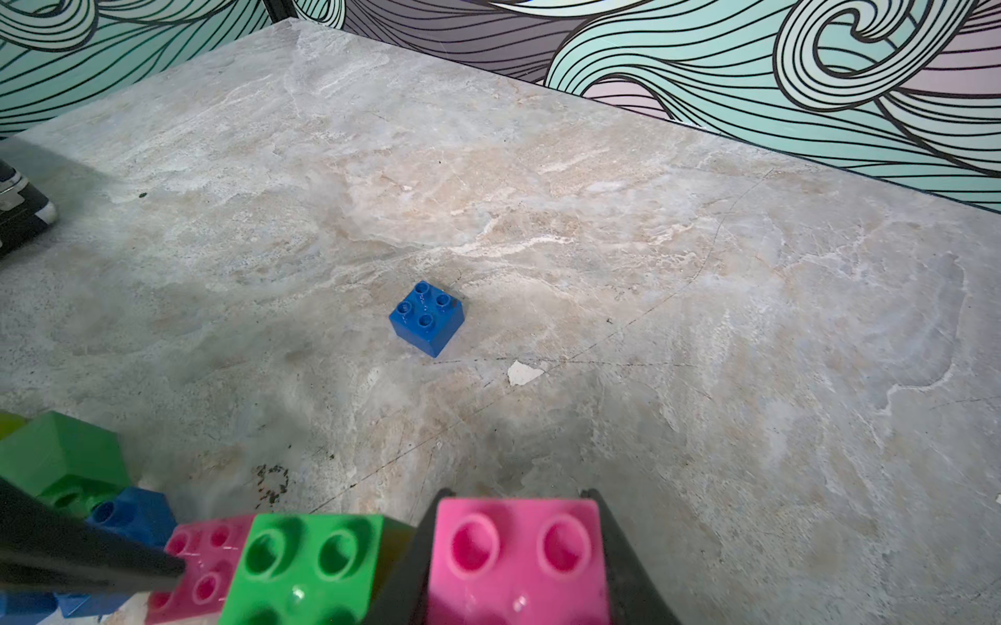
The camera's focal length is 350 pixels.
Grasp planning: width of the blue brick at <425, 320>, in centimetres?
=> 3.6 centimetres
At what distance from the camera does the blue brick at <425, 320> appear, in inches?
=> 8.2 inches
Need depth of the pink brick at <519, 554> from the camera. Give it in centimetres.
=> 6.6 centimetres
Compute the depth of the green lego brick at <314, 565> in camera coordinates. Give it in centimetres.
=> 7.9 centimetres
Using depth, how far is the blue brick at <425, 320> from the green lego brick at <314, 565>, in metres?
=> 0.139 metres
